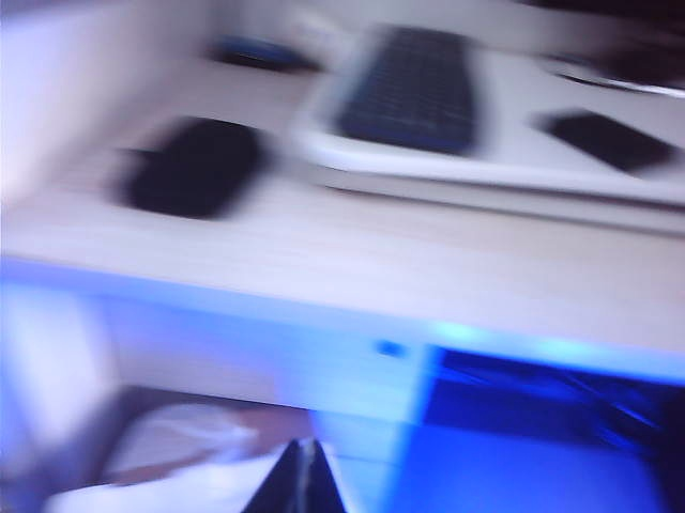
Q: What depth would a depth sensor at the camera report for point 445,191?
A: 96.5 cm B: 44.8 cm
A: B: 44.8 cm
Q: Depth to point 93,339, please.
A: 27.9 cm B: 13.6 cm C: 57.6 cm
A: C: 57.6 cm
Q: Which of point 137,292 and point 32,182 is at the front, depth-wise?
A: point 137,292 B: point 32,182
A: A: point 137,292
